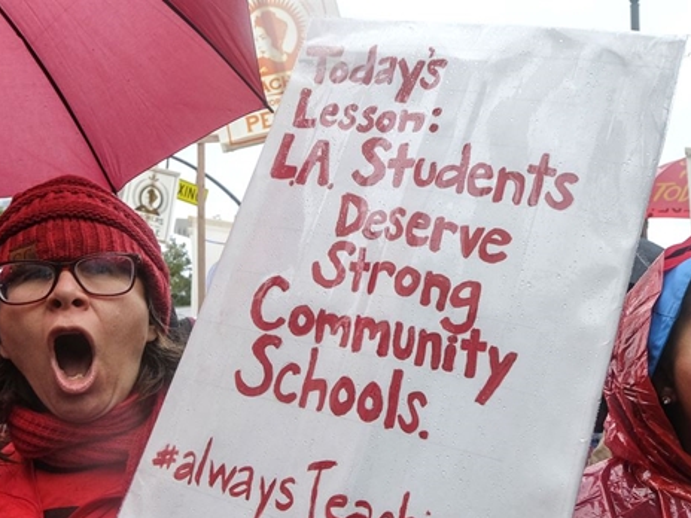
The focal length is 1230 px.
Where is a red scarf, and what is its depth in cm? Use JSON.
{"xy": [85, 438], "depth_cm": 117.2}
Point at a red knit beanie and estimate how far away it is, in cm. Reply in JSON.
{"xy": [72, 238], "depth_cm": 119.6}
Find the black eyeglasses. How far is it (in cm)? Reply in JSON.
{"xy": [49, 271], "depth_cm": 119.0}
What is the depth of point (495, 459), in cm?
92.4
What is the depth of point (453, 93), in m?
1.008
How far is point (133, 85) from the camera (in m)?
1.425
